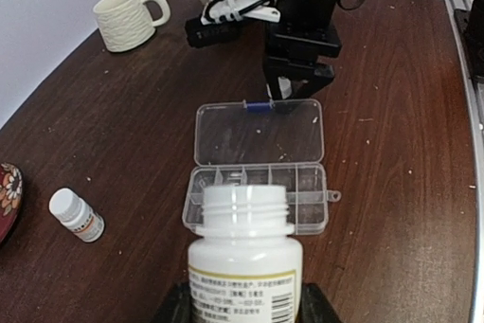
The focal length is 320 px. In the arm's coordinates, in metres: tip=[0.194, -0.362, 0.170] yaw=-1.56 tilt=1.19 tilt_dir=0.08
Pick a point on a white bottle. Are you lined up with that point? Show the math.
White bottle: pixel (244, 264)
Spot straight below the gripper: (245, 299)
Offset right in the picture ≈ 0.005 m
Offset up in the picture ≈ 0.003 m
Picture right, in the arm's axes = (cos(yaw), sin(yaw)) = (cos(-1.56), sin(-1.56)) = (0.011, -1.000)
Picture up, in the arm's axes = (-sin(yaw), cos(yaw)) = (1.000, 0.011)
Move = offset right · picture right + offset up · picture up = 0.005 · (0.011, -1.000) + 0.003 · (1.000, 0.011) = (0.003, -0.005) m
Target = tip + move = (0.194, -0.362) + (0.003, -0.005) = (0.197, -0.367) m
Distance to move = √(0.003² + (-0.005)²) = 0.006 m
Lined up (within 0.02 m)? 0.006 < 0.02, so yes
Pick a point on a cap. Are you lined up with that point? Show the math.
Cap: pixel (65, 203)
Spot straight below the gripper: (245, 299)
Offset right in the picture ≈ -0.184 m
Offset up in the picture ≈ 0.106 m
Picture right, in the arm's axes = (cos(yaw), sin(yaw)) = (cos(-1.56), sin(-1.56)) = (0.011, -1.000)
Picture up, in the arm's axes = (-sin(yaw), cos(yaw)) = (1.000, 0.011)
Move = offset right · picture right + offset up · picture up = -0.184 · (0.011, -1.000) + 0.106 · (1.000, 0.011) = (0.104, 0.185) m
Target = tip + move = (0.194, -0.362) + (0.104, 0.185) = (0.298, -0.177) m
Distance to move = √(0.104² + 0.185²) = 0.212 m
Lined up (within 0.02 m)? 0.212 ≥ 0.02, so no
